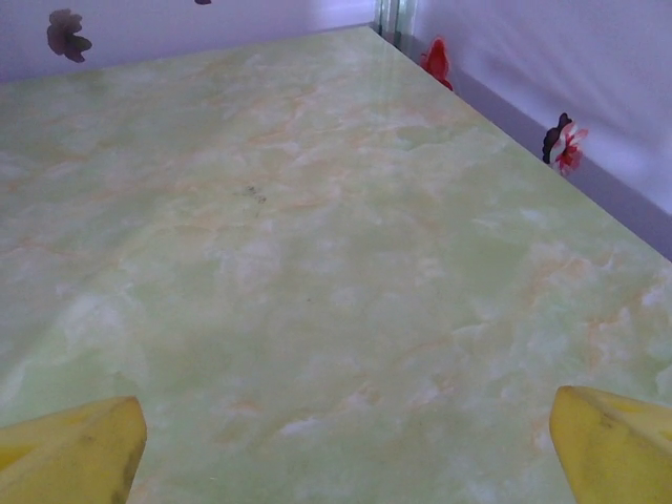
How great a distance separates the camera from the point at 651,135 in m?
0.255

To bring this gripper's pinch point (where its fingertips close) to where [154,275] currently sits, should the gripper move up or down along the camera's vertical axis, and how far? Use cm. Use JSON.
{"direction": "up", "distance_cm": 2.5}

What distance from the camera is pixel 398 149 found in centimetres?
28.0

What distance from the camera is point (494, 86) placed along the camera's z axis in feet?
1.194

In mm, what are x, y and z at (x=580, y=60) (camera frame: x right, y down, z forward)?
(169, -135, 283)

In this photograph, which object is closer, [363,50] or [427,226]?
[427,226]

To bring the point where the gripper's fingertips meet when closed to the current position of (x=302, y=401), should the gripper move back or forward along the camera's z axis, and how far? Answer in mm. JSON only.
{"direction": "forward", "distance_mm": 69}

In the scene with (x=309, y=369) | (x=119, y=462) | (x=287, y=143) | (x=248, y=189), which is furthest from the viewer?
(x=287, y=143)

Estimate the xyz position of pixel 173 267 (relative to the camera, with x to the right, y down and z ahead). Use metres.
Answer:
(-0.084, 0.007, 0.208)

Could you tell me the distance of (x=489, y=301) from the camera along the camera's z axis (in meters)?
0.196

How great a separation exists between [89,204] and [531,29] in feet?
1.102

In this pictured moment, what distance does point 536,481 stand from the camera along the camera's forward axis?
144mm

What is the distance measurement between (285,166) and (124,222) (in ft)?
0.332

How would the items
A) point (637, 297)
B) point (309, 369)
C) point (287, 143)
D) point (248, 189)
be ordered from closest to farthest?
1. point (309, 369)
2. point (637, 297)
3. point (248, 189)
4. point (287, 143)

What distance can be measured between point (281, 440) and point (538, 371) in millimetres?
109

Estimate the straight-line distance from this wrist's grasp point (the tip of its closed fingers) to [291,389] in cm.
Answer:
7.8

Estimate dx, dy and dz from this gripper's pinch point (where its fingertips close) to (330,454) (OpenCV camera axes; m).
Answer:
(-0.005, 0.037, 0.056)

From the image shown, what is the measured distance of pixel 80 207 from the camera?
23.7 cm

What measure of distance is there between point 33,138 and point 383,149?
0.808 feet

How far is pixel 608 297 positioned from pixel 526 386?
7.1 centimetres

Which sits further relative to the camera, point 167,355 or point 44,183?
point 44,183

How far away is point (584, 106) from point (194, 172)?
0.903ft

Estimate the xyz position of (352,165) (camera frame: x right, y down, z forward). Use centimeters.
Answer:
(0.9, -5.7, 26.8)

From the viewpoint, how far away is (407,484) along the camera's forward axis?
0.142m

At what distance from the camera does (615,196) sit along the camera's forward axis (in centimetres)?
28.6

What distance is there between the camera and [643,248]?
0.222m

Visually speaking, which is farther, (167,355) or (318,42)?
(318,42)
